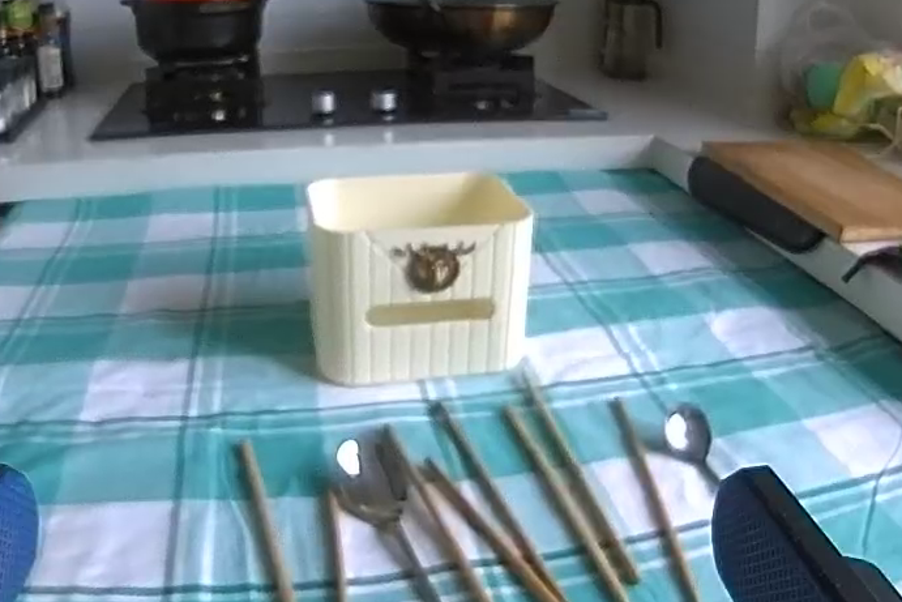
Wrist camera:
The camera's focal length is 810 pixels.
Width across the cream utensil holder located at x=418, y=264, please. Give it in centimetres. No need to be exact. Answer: 16
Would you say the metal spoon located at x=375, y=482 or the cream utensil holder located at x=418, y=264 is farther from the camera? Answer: cream utensil holder
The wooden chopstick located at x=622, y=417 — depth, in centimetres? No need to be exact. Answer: 55
